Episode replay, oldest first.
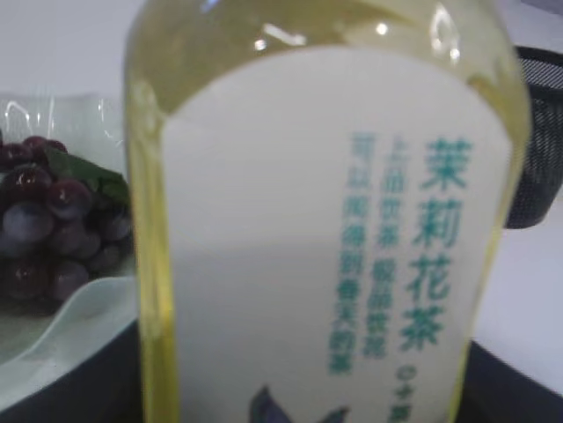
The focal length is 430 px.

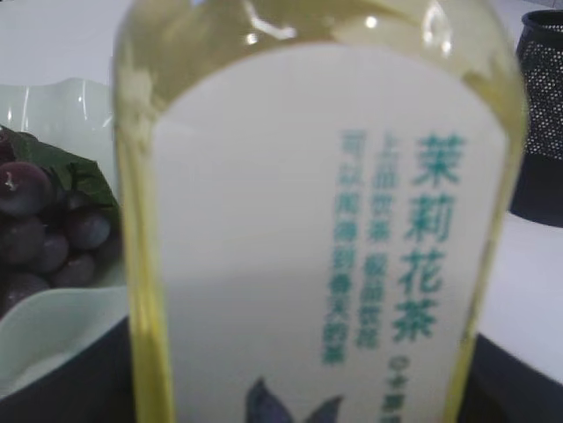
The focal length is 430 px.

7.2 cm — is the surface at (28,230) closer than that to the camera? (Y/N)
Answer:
N
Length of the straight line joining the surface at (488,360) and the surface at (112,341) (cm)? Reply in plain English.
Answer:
A string stretched from the surface at (488,360) to the surface at (112,341) would measure 7.2 cm.
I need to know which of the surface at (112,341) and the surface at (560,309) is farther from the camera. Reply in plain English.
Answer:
Of the surface at (112,341) and the surface at (560,309), the one sitting further away is the surface at (560,309).
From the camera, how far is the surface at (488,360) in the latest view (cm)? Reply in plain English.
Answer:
Seen from the camera, the surface at (488,360) in the latest view lies at a depth of 8.0 cm.
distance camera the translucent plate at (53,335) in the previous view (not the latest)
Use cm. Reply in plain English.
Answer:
Measured from the camera, the translucent plate at (53,335) in the previous view (not the latest) is 19.3 cm away.
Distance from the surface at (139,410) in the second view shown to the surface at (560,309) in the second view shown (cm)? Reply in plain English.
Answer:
The direct distance between the surface at (560,309) in the second view shown and the surface at (139,410) in the second view shown works out to 19.2 cm.
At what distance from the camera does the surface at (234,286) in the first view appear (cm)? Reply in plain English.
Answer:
The surface at (234,286) in the first view sits 6.1 cm from the camera.
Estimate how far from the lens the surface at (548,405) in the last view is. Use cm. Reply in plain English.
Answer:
The surface at (548,405) in the last view appears at a camera distance of 6.5 cm.
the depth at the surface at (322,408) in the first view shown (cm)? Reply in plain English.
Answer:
Seen from the camera, the surface at (322,408) in the first view shown lies at a depth of 6.5 cm.
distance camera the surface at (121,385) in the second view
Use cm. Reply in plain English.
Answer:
Along the camera's viewing axis, the surface at (121,385) in the second view is 7.5 cm out.
